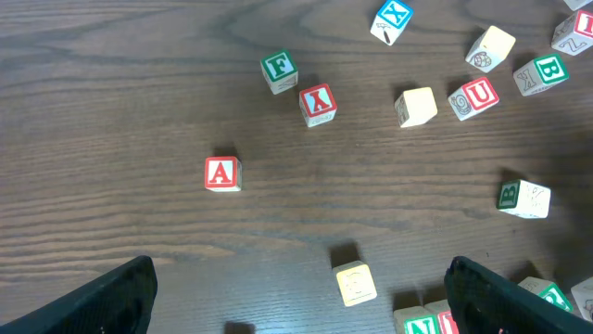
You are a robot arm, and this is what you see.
**Question:** Starting from the middle of the photo, should the arm slide left or right to avoid the green-faced cube at (523, 199)?
**Answer:** left

**Question:** Which vertical line of a 3x3 composition grid lies farther from the green-faced cube at (523, 199): right or left?
**Answer:** left

**Question:** Which edge of the image, right or left, should be trimmed inward to remove the red-lettered cube at (223, 177) while keeping the yellow-faced cube at (353, 273)?
**Answer:** left

**Question:** If a caption for this image read 'the yellow-faced cube at (353, 273) is on the right, the red-lettered cube at (223, 177) is on the left', would the caption contain an error?
**Answer:** no

